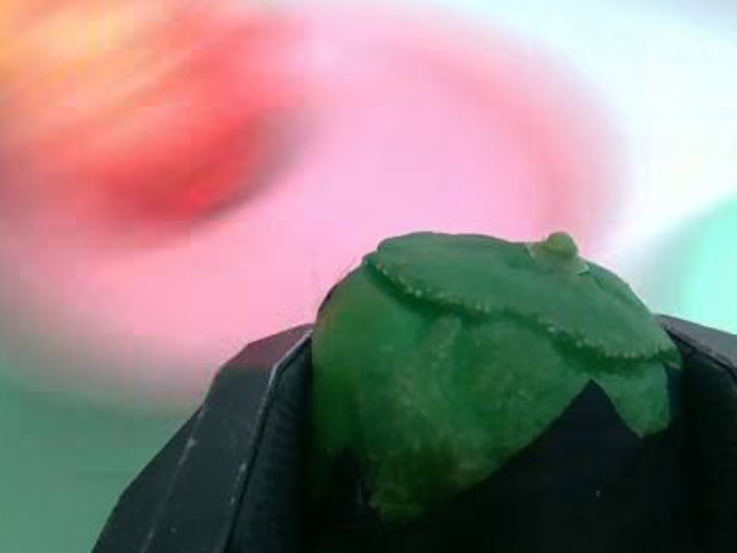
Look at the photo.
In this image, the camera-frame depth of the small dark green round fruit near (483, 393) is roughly 6.9 cm.
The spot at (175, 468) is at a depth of 6.7 cm.
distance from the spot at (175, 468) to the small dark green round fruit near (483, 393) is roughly 3.1 cm
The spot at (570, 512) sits 6.7 cm from the camera.
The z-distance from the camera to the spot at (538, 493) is 6.7 cm.
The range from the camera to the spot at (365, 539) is 7.1 cm.
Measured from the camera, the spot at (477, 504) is 6.6 cm away.
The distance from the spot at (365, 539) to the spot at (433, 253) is 3.3 cm.
